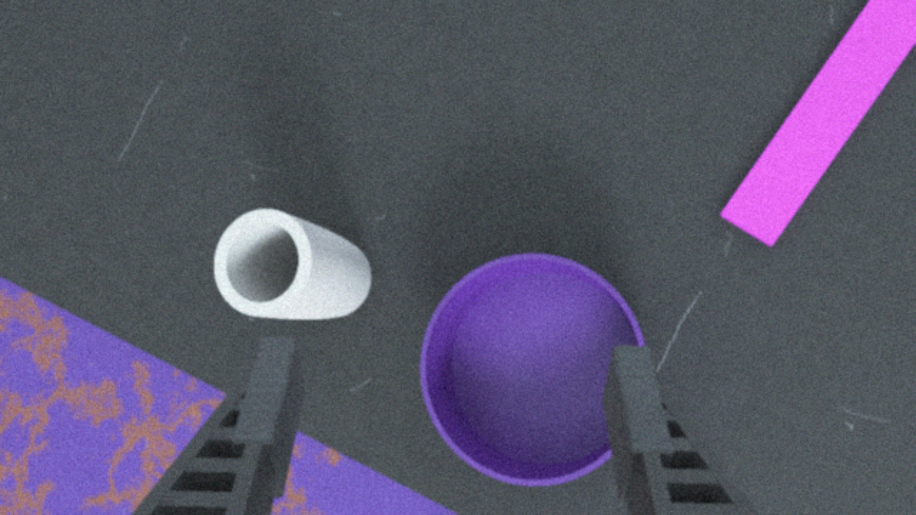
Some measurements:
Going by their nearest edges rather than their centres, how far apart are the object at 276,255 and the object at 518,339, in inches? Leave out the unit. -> 1.5
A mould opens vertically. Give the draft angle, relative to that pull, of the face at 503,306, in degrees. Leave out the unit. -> 90
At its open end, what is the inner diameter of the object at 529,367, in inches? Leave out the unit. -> 3.0
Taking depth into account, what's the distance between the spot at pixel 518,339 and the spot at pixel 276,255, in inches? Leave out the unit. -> 3.9
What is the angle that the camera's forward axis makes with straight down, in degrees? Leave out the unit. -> 17
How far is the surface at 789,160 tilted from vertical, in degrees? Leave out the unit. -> 90
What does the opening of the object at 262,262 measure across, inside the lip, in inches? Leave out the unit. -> 1.1
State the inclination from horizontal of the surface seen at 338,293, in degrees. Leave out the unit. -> 88
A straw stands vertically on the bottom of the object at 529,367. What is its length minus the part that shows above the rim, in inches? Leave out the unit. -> 1.1
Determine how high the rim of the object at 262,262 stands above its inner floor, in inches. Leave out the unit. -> 2.3
